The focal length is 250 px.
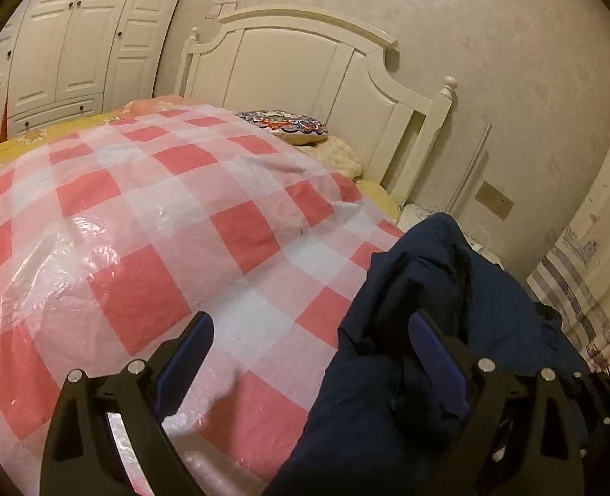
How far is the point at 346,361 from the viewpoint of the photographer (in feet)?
0.49

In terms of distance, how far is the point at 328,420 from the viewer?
11.1cm

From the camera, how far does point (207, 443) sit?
9.5 centimetres

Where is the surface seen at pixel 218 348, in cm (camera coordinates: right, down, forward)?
(-5.4, 6.2, 14.1)

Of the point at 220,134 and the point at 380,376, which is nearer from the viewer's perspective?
the point at 380,376

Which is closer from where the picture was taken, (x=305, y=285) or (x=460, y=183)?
(x=305, y=285)

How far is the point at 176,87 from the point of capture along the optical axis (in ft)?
3.80

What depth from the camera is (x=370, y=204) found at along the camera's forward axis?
380 mm

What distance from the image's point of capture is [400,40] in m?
0.67

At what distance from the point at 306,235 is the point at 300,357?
13.7cm

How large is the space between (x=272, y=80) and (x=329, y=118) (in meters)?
0.34

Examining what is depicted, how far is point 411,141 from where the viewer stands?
2.679ft

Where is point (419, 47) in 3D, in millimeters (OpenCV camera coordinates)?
(427, -760, 652)

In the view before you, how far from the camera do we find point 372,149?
89.0cm

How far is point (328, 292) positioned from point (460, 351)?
147mm

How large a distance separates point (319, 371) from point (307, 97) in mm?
1032

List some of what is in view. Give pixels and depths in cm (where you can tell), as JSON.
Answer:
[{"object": "striped curtain", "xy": [590, 270]}, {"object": "wall socket", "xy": [494, 201], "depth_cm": 76.7}, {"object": "white wardrobe", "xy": [67, 49]}, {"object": "patterned pillow", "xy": [284, 125], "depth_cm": 69.6}, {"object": "white headboard", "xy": [312, 78], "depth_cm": 86.0}]
